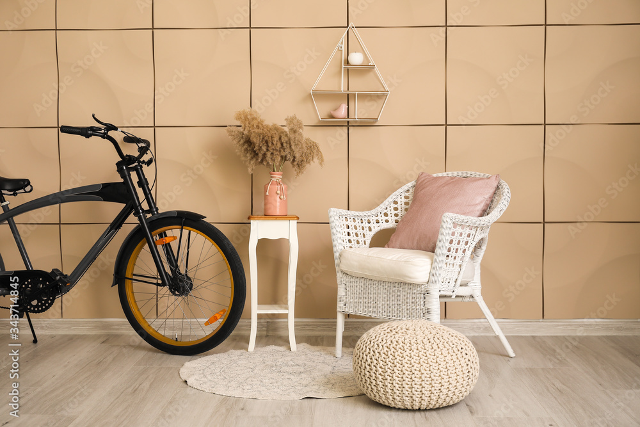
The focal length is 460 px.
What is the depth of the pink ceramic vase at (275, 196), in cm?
262.1
